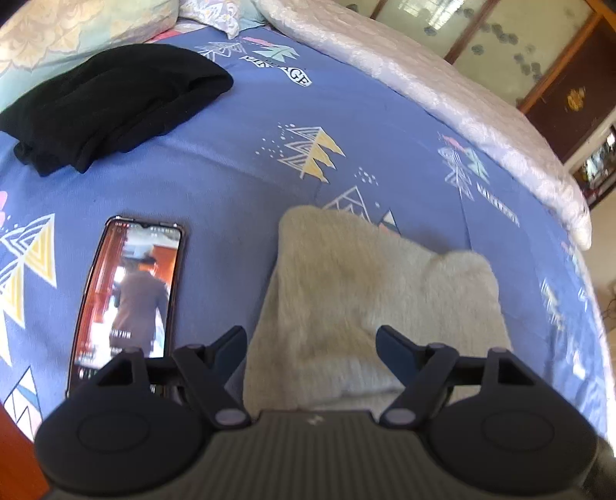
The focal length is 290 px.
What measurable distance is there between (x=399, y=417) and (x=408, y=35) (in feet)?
7.58

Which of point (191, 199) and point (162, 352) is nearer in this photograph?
point (162, 352)

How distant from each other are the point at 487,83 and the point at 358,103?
1.88 meters

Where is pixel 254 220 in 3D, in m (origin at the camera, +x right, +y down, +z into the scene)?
(-0.058, -0.043, 0.271)

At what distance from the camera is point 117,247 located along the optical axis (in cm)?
19.1

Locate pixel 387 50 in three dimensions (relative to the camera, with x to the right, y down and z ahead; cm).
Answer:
(25.4, -74.8, 77.4)

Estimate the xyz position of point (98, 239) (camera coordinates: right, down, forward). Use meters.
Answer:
(-0.182, -0.021, 0.191)

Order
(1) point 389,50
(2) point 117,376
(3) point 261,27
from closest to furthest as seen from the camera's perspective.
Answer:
(2) point 117,376 < (3) point 261,27 < (1) point 389,50

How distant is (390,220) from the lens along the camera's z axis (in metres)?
0.36

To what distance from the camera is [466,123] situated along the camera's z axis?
0.71 meters

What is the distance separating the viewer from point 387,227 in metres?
0.35

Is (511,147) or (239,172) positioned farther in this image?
(511,147)

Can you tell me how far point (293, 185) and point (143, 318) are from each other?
21.6cm

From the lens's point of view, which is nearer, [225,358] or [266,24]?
[225,358]

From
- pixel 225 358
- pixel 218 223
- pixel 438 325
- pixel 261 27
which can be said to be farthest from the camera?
pixel 261 27

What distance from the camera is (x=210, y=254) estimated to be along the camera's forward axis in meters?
0.23

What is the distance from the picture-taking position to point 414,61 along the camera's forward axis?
2.721ft

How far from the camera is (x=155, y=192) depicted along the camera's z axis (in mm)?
242

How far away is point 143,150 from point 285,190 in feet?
0.57

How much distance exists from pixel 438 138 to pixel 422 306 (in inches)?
23.29

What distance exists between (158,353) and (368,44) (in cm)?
98.4

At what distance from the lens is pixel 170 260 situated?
0.21 m

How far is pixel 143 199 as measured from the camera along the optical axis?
23.1cm
